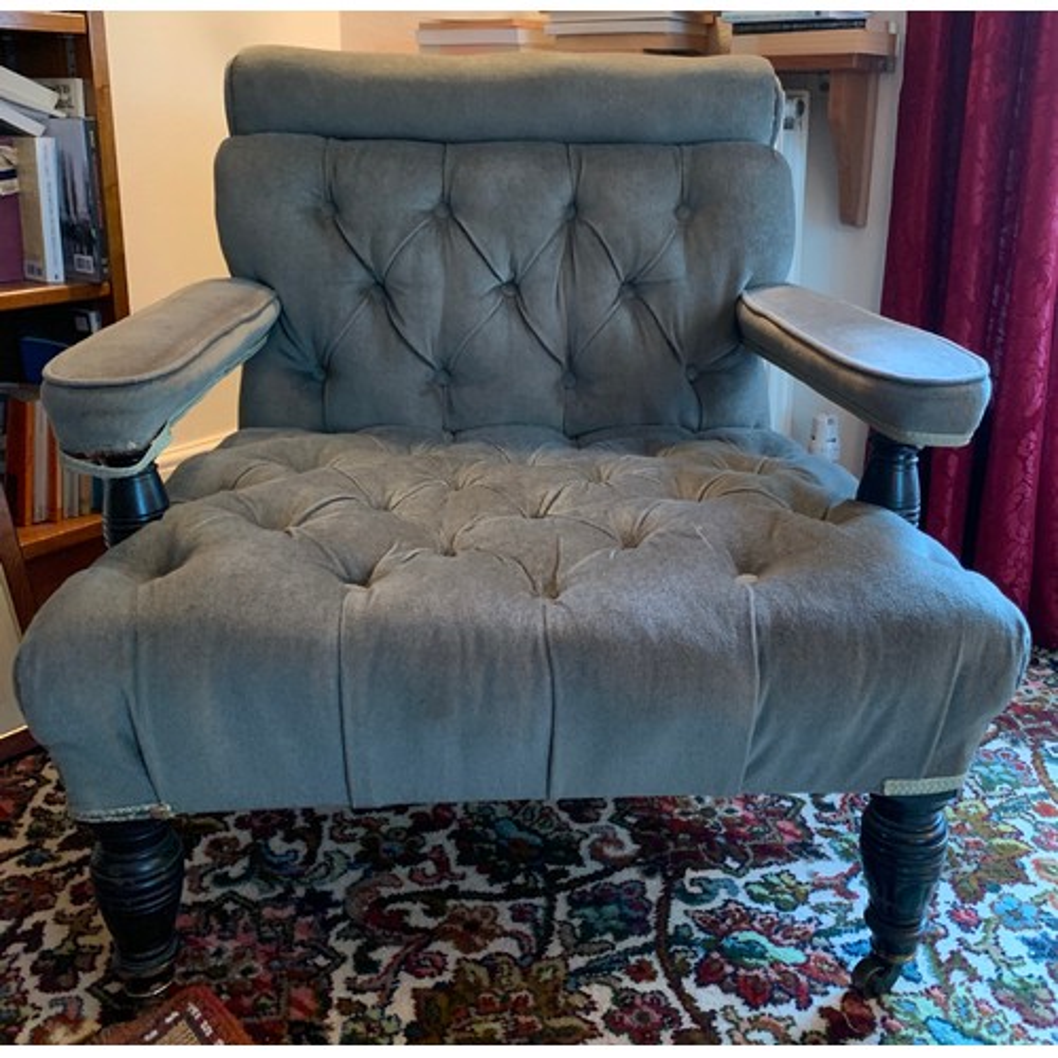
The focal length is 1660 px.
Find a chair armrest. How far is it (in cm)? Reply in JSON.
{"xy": [870, 365], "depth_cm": 152.1}
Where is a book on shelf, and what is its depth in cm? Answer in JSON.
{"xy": [81, 199], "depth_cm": 208.0}
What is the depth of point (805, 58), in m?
2.167
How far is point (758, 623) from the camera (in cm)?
141.3
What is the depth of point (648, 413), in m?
1.901
